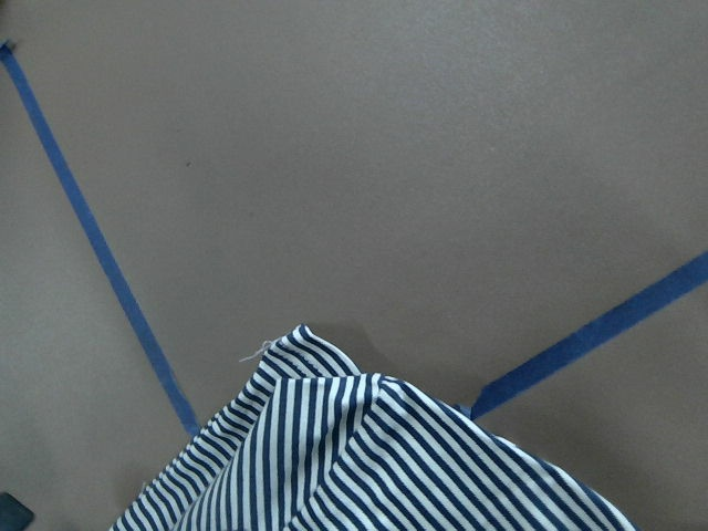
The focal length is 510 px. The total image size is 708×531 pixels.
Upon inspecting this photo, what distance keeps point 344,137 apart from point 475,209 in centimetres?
7.5

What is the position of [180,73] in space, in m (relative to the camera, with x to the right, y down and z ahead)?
(-0.099, -0.108, 0.290)

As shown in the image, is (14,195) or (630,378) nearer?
(630,378)

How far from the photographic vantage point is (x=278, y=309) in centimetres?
25.9

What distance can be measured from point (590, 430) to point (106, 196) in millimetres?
280

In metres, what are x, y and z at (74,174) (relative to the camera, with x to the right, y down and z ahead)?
(-0.170, -0.054, 0.310)

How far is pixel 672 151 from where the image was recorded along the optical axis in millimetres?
207

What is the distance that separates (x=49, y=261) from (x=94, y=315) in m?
0.050

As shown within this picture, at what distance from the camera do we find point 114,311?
292 mm

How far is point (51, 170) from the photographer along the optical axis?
31.6 centimetres

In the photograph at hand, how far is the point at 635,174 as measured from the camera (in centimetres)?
21.1

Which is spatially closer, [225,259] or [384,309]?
[384,309]

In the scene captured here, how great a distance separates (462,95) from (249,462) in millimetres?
201

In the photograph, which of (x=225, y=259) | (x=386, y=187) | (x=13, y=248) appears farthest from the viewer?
(x=13, y=248)

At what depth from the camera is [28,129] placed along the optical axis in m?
0.326

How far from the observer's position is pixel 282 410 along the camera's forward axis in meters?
0.242

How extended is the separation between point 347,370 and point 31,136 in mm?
255

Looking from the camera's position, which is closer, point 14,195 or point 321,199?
point 321,199

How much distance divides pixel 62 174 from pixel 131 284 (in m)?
0.088

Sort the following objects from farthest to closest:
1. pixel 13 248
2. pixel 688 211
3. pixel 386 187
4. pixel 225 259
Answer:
pixel 13 248
pixel 225 259
pixel 386 187
pixel 688 211

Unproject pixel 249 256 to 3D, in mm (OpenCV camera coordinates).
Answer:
(-55, -4, 267)

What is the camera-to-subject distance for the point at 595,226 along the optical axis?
0.702 feet

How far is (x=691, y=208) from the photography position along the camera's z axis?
20.3 cm
